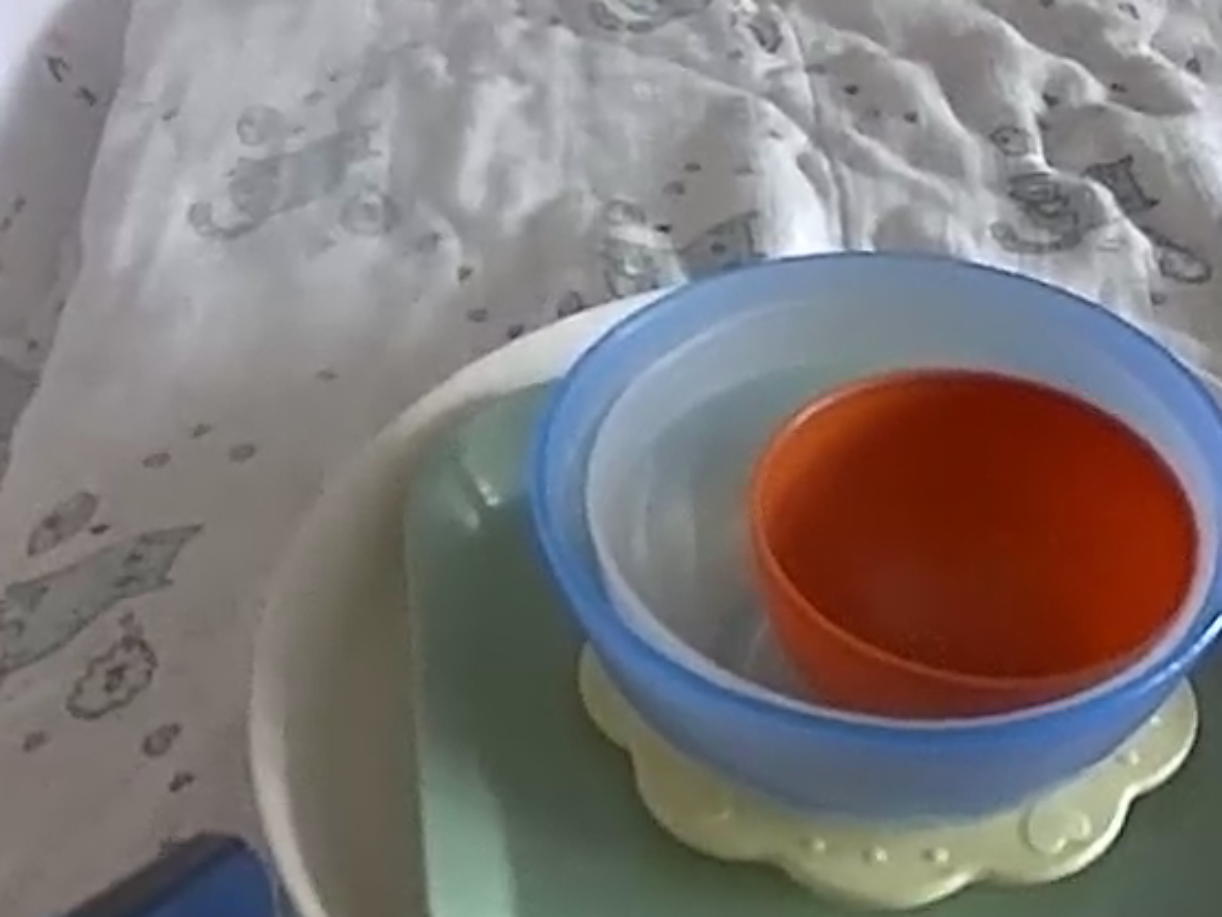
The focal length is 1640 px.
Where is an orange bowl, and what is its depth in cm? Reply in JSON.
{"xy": [970, 537], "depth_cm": 24.9}
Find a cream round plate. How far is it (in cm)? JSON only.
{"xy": [326, 799], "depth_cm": 23.4}
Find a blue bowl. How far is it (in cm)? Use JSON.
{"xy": [678, 627], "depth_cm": 21.9}
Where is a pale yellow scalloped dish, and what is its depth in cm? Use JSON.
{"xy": [880, 849], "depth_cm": 22.9}
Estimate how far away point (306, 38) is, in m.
0.424
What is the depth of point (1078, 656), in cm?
23.0
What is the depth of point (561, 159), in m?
0.386
